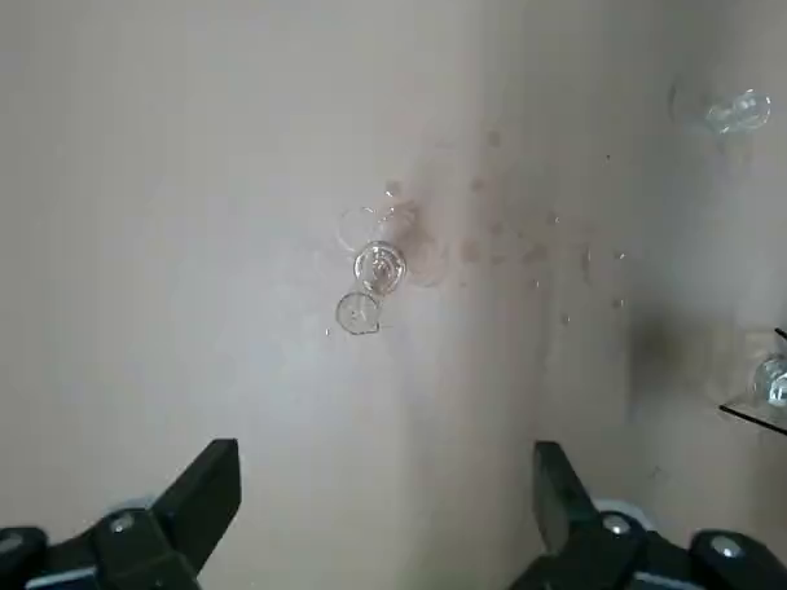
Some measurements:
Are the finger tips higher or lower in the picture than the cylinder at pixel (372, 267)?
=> Lower
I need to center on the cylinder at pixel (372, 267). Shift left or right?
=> Left
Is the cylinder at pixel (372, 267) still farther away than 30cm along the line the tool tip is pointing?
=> Yes
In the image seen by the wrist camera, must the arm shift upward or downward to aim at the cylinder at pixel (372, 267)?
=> Up
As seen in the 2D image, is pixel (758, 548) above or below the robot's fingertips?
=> Below
